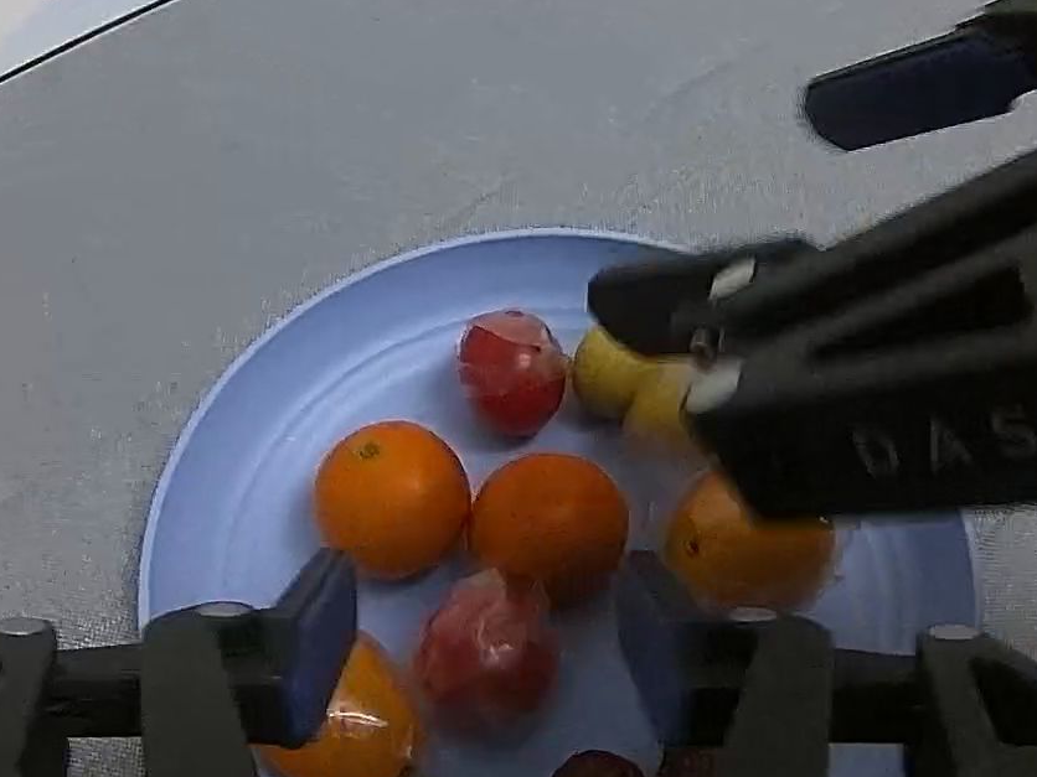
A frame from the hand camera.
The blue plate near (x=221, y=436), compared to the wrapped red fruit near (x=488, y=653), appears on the left side in the image.
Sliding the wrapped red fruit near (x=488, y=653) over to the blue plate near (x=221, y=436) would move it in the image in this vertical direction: up.
